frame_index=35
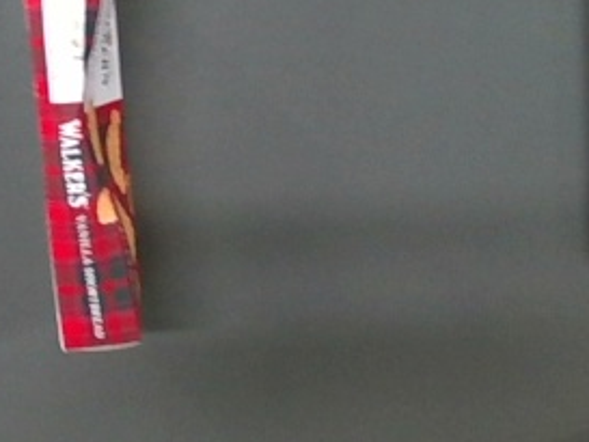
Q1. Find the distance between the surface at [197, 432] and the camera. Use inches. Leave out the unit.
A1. 21.4

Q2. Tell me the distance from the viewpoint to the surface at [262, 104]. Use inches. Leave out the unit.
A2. 20.0

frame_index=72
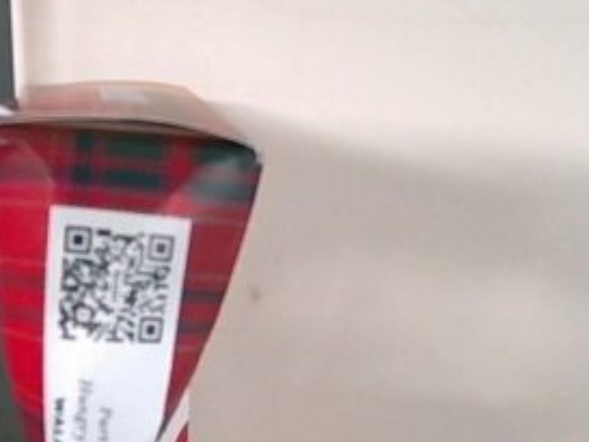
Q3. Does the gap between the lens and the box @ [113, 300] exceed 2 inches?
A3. yep

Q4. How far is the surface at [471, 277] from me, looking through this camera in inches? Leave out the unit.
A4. 10.4

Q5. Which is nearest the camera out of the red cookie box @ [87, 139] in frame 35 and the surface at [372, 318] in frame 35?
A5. red cookie box @ [87, 139] in frame 35

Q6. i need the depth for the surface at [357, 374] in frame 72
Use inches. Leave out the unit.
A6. 10.5

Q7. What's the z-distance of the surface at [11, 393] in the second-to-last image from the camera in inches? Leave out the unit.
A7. 20.3

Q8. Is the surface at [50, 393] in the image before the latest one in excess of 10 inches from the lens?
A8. yep

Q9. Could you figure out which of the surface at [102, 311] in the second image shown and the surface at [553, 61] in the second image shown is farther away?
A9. surface at [553, 61] in the second image shown

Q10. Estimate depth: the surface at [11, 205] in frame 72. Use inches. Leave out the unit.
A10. 4.6

